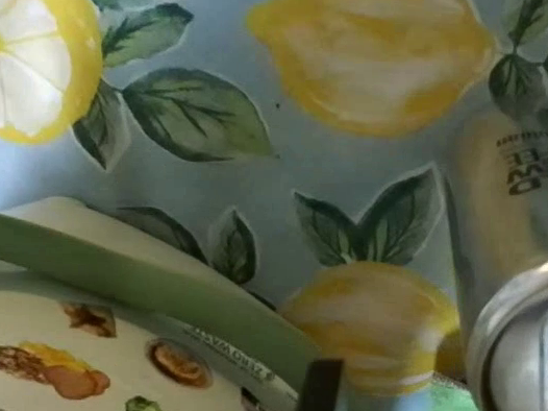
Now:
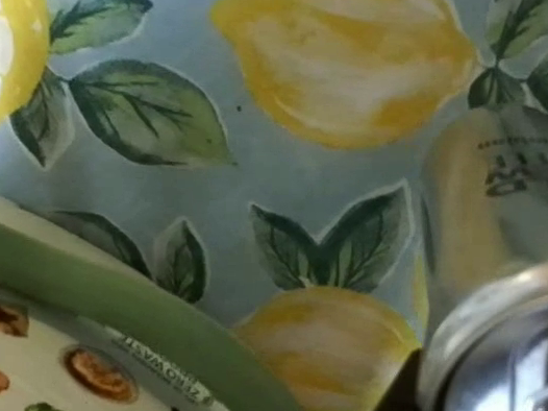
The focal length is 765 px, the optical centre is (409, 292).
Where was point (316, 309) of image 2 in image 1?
[357, 282]
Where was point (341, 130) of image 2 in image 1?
[372, 121]
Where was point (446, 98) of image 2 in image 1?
[468, 85]
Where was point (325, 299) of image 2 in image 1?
[365, 273]
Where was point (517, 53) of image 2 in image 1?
[533, 39]
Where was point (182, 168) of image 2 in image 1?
[229, 163]
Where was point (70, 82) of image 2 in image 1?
[123, 92]
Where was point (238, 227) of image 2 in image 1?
[283, 213]
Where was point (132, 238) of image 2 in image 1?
[188, 228]
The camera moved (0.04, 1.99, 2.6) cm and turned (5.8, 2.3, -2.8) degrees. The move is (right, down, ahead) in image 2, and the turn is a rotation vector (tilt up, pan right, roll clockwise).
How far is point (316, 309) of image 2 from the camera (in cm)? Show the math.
In image 1: (357, 282)
Lens distortion: small
Without the rotation = (357, 282) rotated by (-5.8, -2.3, 2.8) degrees = (324, 356)
Shift in y = 356 - 309 = 47 px
Pixels from centre = 356 - 292 = 64 px
Depth = (focal length * move down - pixels from centre * move ahead) / shift = (765 * 1.99 - 64 * 2.6) / 47 = (1522.35 - 166.4) / 47 = 1355.95 / 47 = 28.9 cm
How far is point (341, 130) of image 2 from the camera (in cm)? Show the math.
In image 1: (372, 121)
Lens distortion: small
Without the rotation = (372, 121) rotated by (-5.8, -2.3, 2.8) degrees = (348, 198)
Shift in y = 198 - 130 = 68 px
Pixels from centre = 198 - 292 = -94 px
Depth = (focal length * move down - pixels from centre * move ahead) / shift = (765 * 1.99 - (-94) * 2.6) / 68 = (1522.35 - (-244.4)) / 68 = 1766.75 / 68 = 26.0 cm
